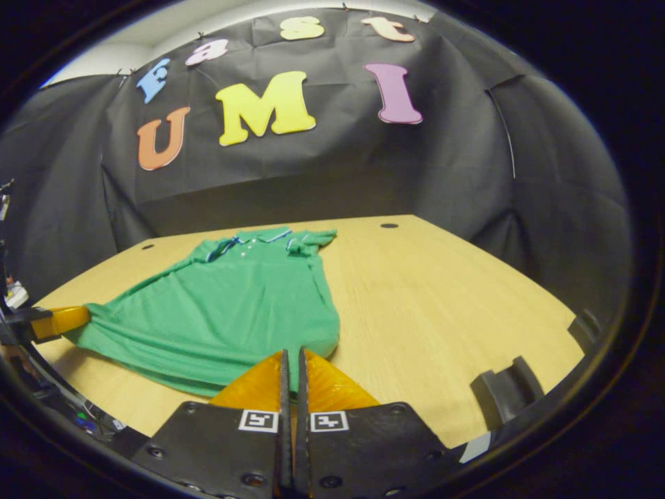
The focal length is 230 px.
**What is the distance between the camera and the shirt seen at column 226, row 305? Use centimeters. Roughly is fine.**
It's about 29 cm away.

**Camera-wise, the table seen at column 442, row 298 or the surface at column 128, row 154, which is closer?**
The table seen at column 442, row 298, I think.

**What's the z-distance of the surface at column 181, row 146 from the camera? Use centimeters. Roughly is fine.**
62 cm from the camera.

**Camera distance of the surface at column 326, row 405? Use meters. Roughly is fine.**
I'd say 0.08 m.

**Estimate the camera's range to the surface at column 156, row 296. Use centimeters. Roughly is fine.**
Roughly 29 cm from the viewpoint.

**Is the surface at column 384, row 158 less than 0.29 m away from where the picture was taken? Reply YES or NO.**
NO

